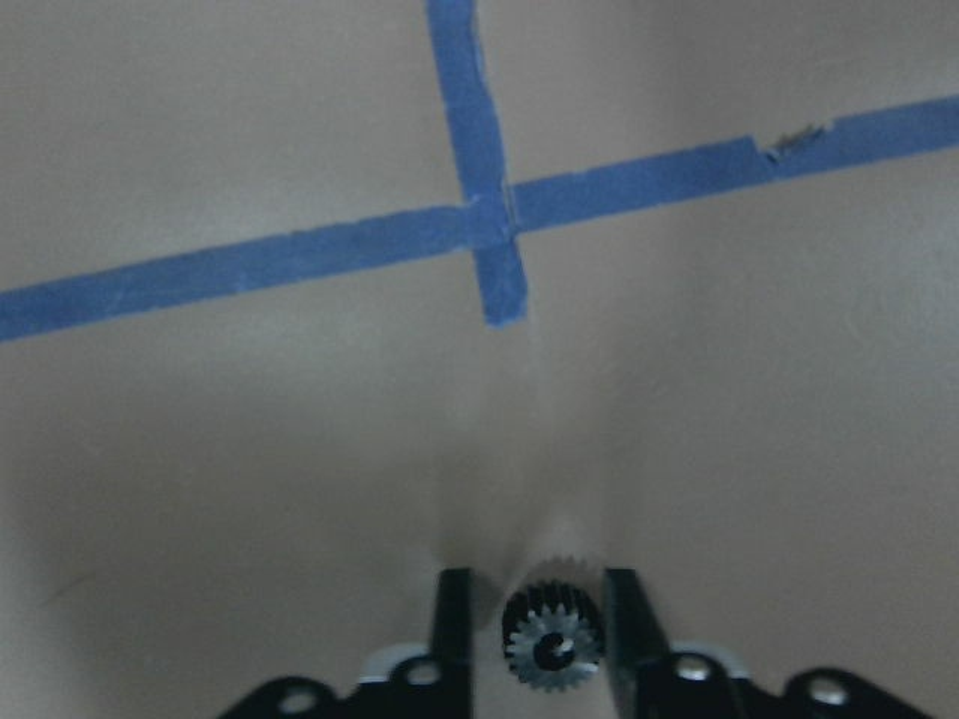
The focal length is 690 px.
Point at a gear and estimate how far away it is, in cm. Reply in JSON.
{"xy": [550, 620], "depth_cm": 15.1}
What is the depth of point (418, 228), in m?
0.142
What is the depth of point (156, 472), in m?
0.151
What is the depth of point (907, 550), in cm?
15.9
